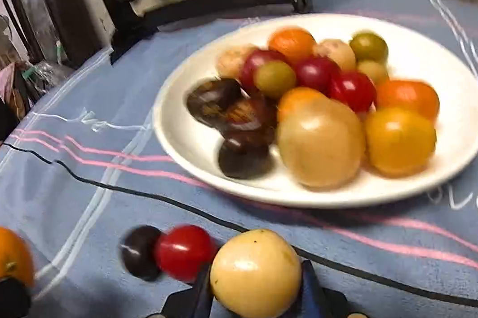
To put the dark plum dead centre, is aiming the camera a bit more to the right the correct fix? No
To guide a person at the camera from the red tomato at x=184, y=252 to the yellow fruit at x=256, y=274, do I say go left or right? Right
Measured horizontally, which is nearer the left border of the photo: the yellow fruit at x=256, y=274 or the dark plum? The dark plum
